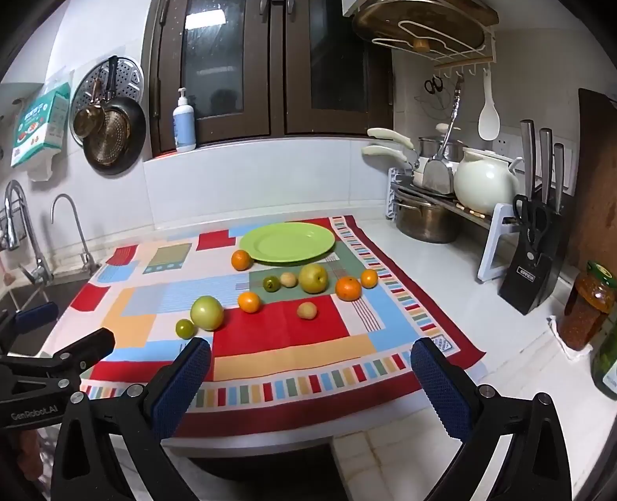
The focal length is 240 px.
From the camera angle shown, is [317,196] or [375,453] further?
[317,196]

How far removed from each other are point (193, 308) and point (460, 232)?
0.739m

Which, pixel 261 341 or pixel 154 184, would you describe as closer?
pixel 261 341

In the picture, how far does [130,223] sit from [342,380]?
2.336 feet

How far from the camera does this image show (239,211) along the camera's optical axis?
26.08 inches

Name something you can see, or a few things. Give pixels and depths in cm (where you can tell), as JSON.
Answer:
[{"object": "yellow-green apple", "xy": [313, 278], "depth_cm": 38.2}, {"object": "knife block", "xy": [532, 267]}, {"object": "colourful patterned cloth", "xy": [284, 342], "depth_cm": 30.3}, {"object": "jar", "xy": [591, 307]}, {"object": "white teapot", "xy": [485, 187], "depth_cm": 36.2}, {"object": "large green apple", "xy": [206, 313], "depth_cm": 30.4}]

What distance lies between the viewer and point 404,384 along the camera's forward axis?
23.2 centimetres

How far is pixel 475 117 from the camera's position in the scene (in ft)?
1.545

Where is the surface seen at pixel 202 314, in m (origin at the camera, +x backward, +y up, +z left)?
(-0.302, -0.086, 0.146)

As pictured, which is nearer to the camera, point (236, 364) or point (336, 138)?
point (236, 364)

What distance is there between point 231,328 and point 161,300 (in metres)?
0.171

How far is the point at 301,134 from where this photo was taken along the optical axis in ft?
2.194

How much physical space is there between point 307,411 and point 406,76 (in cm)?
86.2

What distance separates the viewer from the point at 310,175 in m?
0.664

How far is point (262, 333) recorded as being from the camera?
31.8 cm

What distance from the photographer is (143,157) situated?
0.531m

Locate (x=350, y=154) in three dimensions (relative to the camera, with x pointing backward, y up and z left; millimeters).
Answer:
(-660, 280, -121)

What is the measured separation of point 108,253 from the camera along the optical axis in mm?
570
